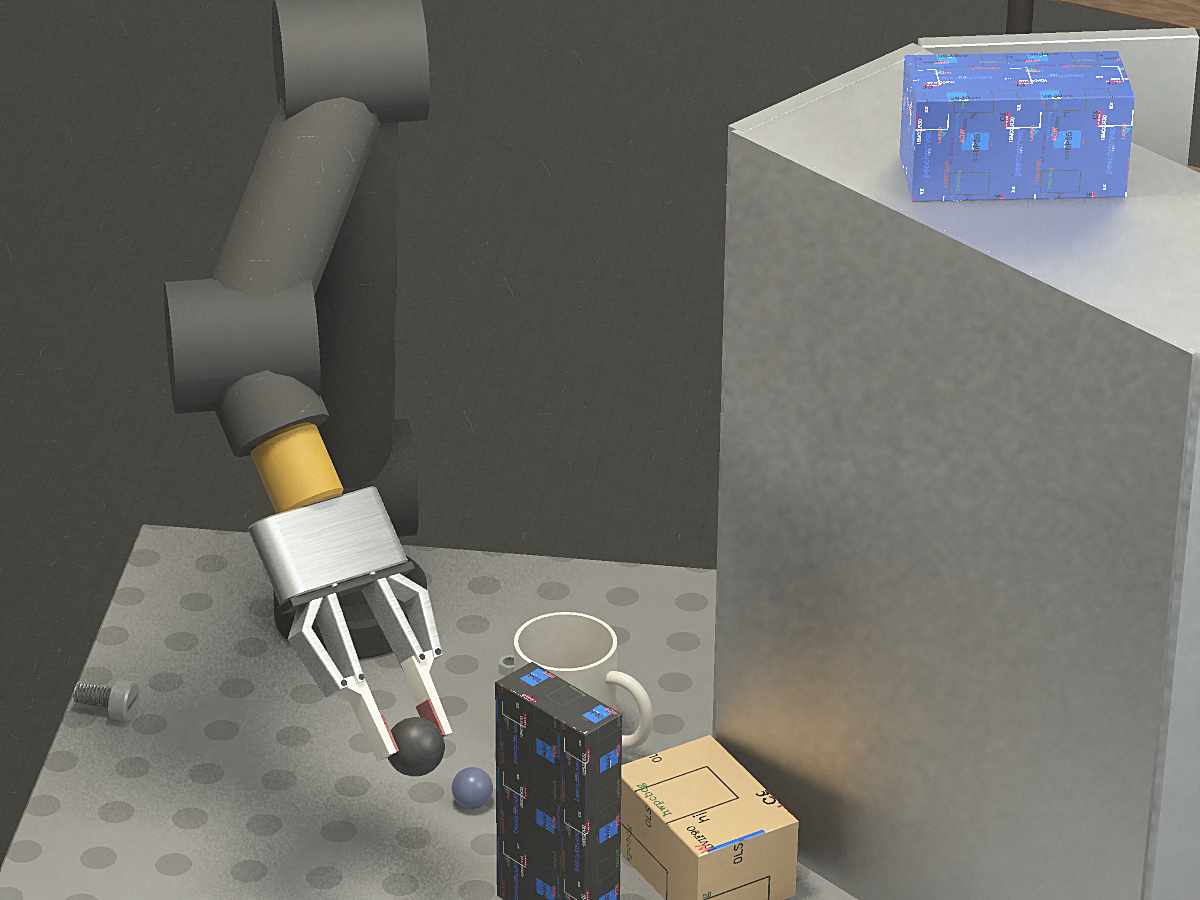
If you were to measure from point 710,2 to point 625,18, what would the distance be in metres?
0.131

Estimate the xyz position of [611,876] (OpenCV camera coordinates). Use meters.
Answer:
(0.008, 0.294, 2.864)

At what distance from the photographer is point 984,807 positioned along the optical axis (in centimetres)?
278.5

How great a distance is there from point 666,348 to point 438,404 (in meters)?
0.304

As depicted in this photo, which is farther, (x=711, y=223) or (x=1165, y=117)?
(x=711, y=223)

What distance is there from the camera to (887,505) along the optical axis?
2744 millimetres

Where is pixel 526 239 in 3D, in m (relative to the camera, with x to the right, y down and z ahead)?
(-0.093, -0.267, 5.282)

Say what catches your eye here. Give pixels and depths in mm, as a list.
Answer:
- ball (417, 747): 2767 mm

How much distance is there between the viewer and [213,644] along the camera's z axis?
3187 mm

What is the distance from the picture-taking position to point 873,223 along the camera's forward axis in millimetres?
2651

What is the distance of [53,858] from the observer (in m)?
2.960

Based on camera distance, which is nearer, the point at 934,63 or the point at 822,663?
the point at 934,63

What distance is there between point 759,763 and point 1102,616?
40.2 centimetres

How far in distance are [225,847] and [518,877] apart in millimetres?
224

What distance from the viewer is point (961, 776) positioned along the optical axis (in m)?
2.791

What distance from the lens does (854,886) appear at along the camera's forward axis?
2.924 m

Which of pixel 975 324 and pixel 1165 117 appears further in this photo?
pixel 1165 117

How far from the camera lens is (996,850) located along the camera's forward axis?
2.793m
